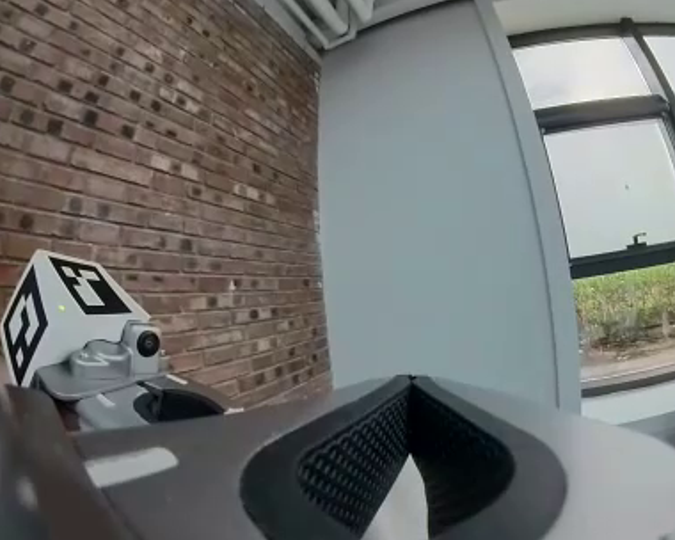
How much distance separates the camera from pixel (425, 7), in meters? Number only.
1.173
Pixel (315, 132) — depth, in meters? Number only.
1.479
Estimate depth: pixel (436, 263). Use meters. Number only.
1.098
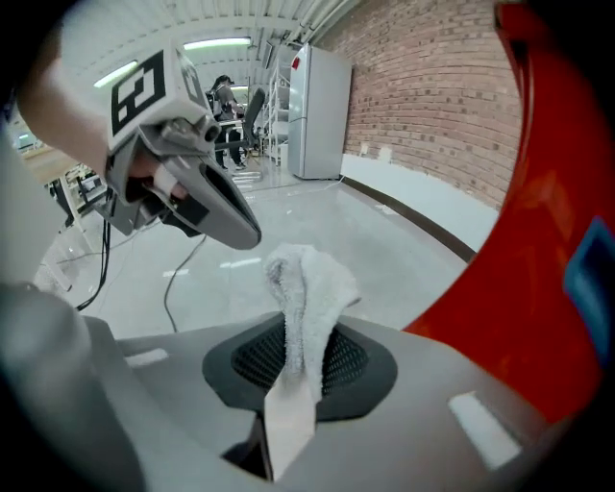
How much distance separates the camera from pixel (437, 292), in meters? Number only.
0.451
Pixel (305, 218) — depth, in meters? Number only.
0.869
Estimate depth: pixel (310, 319). Use meters. Number only.
0.081
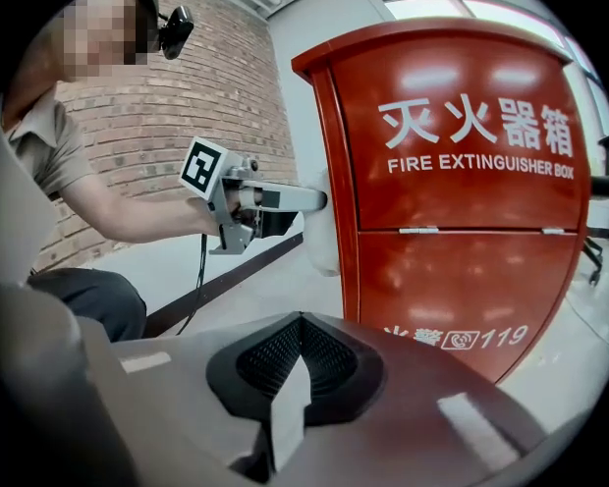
How much distance separates the camera from pixel (270, 247), in meters? Number only.
0.920
Pixel (303, 145) — depth, in meters? Number only.
1.118
Estimate depth: pixel (278, 311). Use meters. Number only.
0.489
